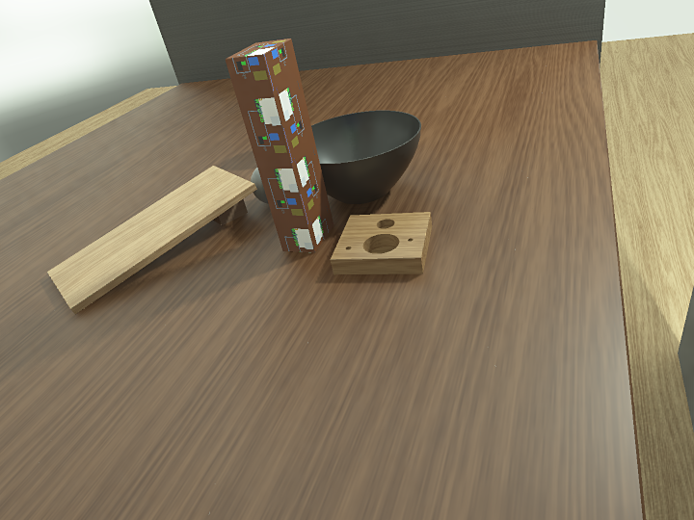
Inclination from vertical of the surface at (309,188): 0°
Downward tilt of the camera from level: 33°
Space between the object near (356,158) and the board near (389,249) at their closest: 35 mm
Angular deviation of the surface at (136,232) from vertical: 81°
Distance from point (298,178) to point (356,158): 209 mm
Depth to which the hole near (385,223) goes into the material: 9 mm
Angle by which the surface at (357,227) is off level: 0°
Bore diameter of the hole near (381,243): 39 mm
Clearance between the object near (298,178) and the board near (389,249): 27 mm
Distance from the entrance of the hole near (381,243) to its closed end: 17 mm
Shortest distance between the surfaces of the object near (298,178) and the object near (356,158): 5 mm
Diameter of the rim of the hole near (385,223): 21 mm
